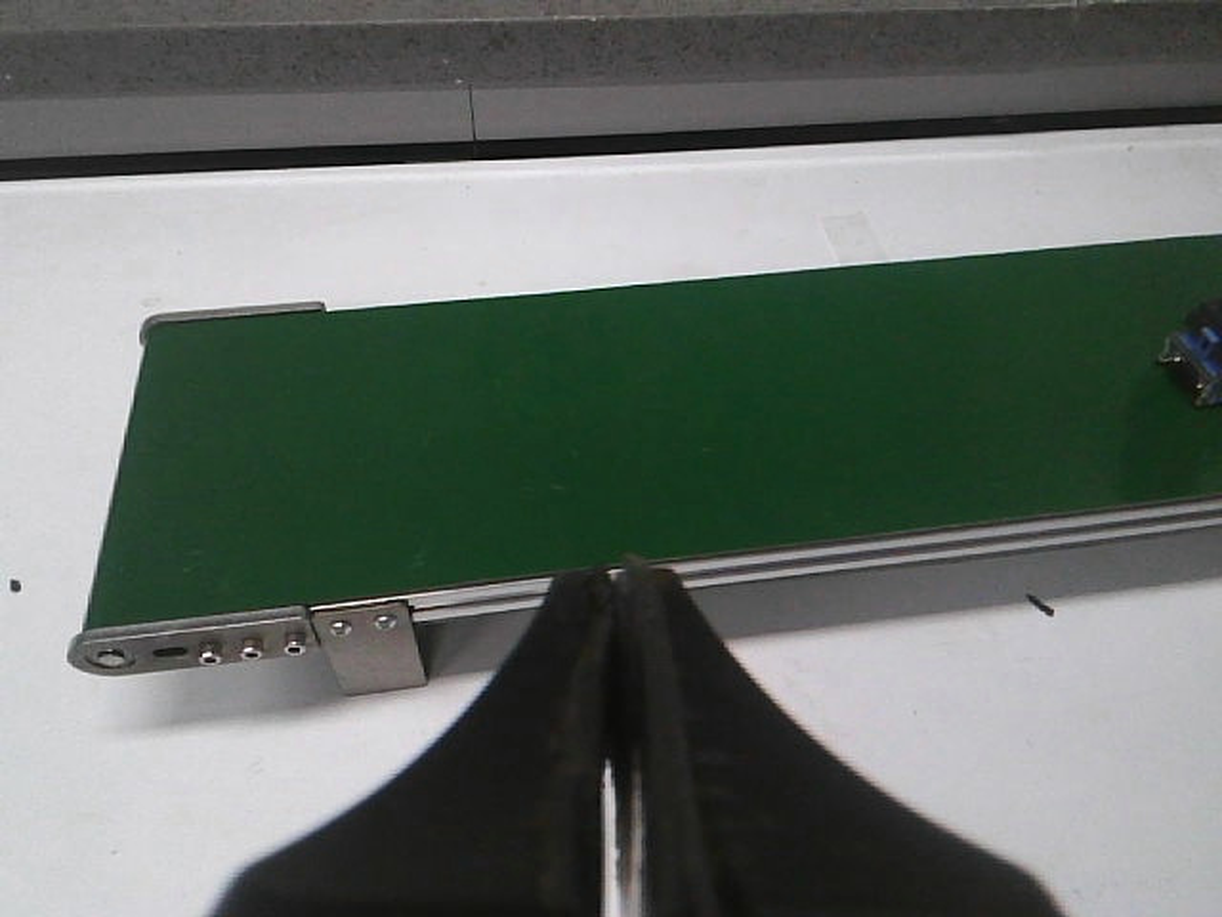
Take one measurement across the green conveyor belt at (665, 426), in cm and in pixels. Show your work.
Actual size ≈ 43.8 cm
Edges: (119, 476), (1170, 380)
Size in the image = sqrt((1170 - 119)^2 + (476 - 380)^2) = 1055 px
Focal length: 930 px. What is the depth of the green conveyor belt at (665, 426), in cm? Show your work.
Distance from the camera = focal length * actual size / size in the image = 930 * 43.8 / 1055 = 38.6 cm
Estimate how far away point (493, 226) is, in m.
0.567
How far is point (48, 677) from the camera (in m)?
0.380
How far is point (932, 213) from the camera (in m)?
0.589
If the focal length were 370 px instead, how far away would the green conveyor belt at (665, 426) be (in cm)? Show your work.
Distance from the camera = focal length * actual size / size in the image = 370 * 43.8 / 1055 = 15.4 cm
